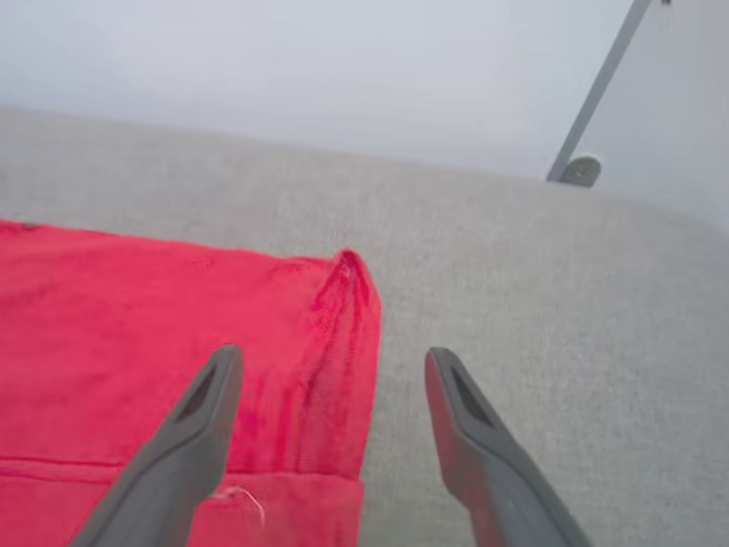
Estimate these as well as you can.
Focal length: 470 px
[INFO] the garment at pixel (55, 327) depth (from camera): 0.234 meters
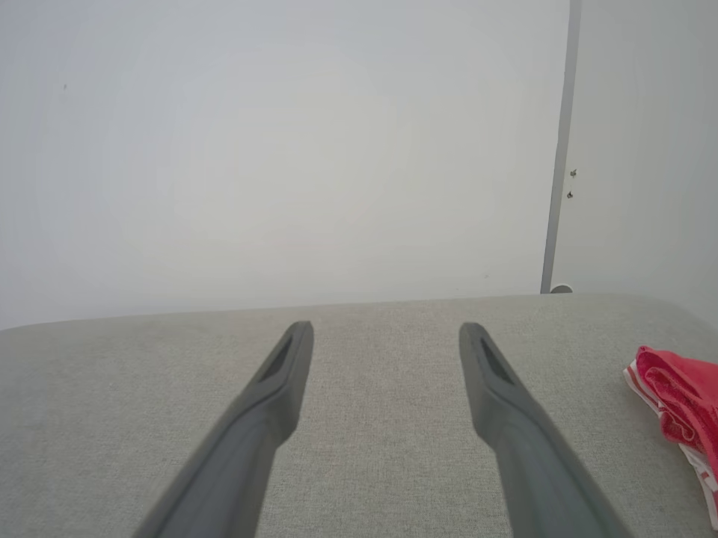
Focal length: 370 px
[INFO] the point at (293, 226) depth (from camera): 0.674 meters
